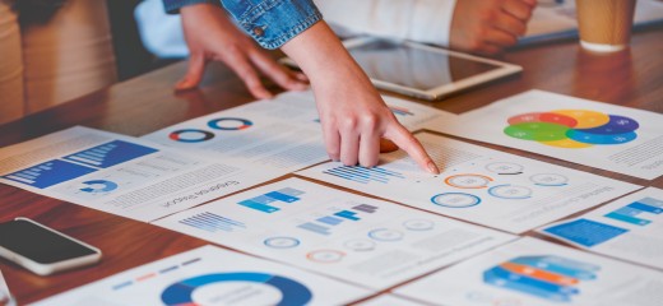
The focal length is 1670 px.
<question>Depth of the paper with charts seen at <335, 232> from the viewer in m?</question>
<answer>1.66m</answer>
